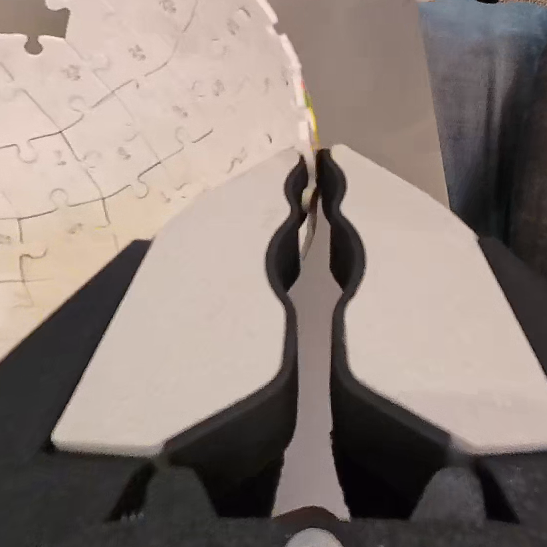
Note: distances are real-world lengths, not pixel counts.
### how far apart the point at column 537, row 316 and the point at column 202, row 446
Around 51 mm

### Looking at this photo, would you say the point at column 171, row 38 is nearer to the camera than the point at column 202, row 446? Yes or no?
No

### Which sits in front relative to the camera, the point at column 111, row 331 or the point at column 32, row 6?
The point at column 111, row 331

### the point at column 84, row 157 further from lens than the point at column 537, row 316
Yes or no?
Yes

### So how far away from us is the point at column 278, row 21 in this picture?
Around 229 mm

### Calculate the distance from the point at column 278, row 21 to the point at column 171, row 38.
Around 86 mm

